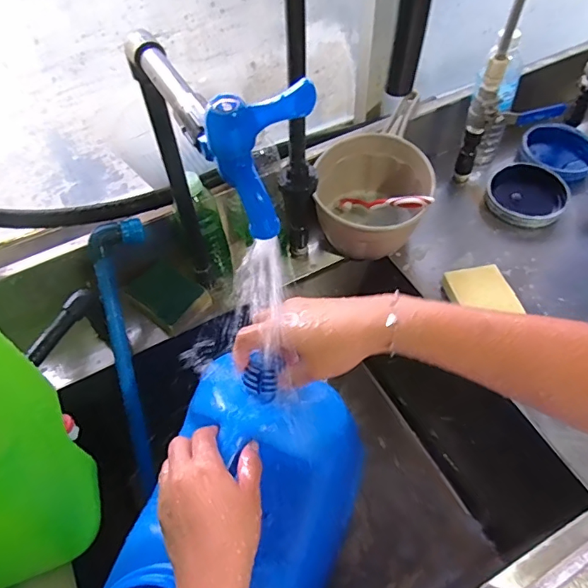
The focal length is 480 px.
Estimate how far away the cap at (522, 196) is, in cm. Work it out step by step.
Edge pixels: (484, 196), (570, 195)
Physical size: about 13.8 cm
Apparent size = sqrt((570 - 484)^2 + (196 - 195)^2) = 86 px
Depth = focal length * physical size / apparent size = 480 * 13.8 / 86 = 77.0 cm
